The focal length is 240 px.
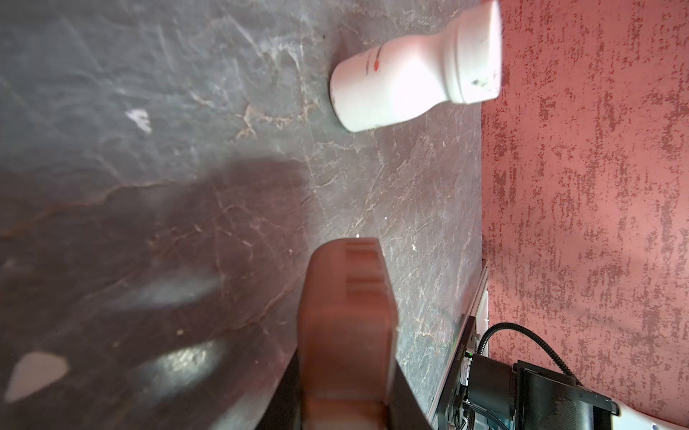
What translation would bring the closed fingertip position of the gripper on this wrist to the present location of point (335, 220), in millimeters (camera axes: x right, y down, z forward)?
(-3, -47, 39)

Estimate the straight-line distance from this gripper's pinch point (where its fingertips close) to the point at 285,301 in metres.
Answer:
0.031

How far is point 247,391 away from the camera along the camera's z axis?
0.306 feet

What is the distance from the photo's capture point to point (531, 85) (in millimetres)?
486

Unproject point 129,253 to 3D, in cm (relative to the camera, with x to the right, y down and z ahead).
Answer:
(-5.7, 1.0, 6.5)

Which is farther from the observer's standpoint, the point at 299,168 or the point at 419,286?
the point at 419,286

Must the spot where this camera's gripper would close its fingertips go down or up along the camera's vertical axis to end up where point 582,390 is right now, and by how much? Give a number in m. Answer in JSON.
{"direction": "down", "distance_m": 0.131}

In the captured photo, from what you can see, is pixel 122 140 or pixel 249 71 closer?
pixel 122 140

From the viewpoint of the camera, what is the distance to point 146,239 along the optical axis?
68 mm

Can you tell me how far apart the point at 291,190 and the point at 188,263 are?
0.048 m

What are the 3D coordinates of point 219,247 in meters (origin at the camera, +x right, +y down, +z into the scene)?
(-0.042, 0.011, 0.084)

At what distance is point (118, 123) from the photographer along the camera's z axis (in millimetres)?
63

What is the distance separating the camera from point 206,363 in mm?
81

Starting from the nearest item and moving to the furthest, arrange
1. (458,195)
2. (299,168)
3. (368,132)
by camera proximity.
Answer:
1. (299,168)
2. (368,132)
3. (458,195)

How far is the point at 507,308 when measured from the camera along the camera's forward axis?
1.986ft

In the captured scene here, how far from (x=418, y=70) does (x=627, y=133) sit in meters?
0.577

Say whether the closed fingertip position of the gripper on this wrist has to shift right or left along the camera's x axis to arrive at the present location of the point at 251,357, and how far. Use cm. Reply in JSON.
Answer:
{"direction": "left", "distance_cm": 3.4}

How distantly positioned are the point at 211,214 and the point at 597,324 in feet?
2.468

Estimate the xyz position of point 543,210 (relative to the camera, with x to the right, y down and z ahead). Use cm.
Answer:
(43.1, -0.6, 51.9)

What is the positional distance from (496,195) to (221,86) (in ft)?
2.061

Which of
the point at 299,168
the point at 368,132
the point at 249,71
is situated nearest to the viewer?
the point at 249,71

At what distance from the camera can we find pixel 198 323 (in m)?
0.079

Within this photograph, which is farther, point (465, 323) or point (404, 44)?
point (465, 323)

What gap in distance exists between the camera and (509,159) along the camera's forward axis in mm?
535

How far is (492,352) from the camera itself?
0.657 metres

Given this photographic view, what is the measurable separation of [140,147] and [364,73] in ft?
0.298

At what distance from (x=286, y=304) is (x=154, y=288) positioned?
0.167 feet
